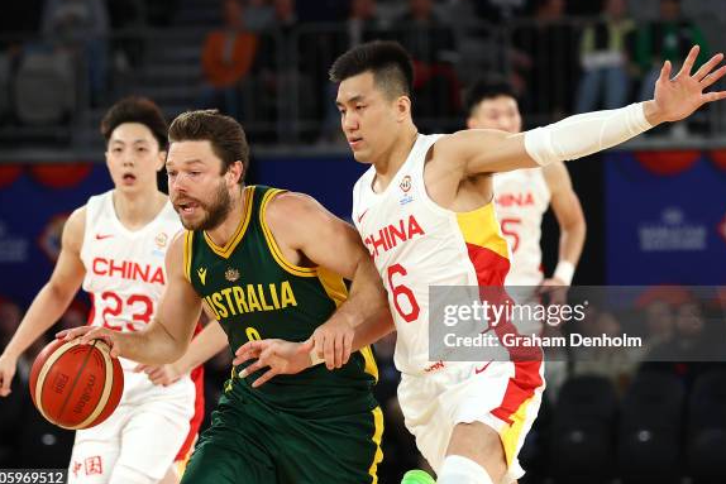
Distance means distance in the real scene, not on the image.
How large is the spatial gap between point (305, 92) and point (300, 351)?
7570 millimetres

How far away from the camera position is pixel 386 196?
5.89 meters

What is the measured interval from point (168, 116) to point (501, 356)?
27.0 ft

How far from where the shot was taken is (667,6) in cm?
1278

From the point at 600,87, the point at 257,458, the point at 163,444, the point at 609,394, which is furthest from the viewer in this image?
the point at 600,87

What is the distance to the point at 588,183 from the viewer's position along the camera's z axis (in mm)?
11762

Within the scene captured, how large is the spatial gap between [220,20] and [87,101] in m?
2.88

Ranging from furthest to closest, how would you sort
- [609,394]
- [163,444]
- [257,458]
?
[609,394] → [163,444] → [257,458]

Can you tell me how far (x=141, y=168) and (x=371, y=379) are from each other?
75.9 inches

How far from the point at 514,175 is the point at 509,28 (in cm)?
419

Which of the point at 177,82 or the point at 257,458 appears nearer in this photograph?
the point at 257,458

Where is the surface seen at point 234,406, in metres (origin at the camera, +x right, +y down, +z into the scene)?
(-0.55, 0.70, 5.91)

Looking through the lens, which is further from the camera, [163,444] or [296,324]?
[163,444]

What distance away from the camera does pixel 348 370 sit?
233 inches

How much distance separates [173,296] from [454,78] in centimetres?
676

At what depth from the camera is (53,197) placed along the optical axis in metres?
12.3

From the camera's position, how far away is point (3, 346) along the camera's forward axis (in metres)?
12.1

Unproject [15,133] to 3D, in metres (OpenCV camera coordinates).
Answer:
(-3.28, -1.03, 13.04)

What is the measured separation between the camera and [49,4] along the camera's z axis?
47.1ft

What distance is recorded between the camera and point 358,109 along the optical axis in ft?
19.5

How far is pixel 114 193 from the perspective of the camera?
24.3 feet

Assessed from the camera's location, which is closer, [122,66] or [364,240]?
[364,240]

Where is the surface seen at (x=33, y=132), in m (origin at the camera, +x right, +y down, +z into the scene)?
(-3.09, -1.03, 12.96)
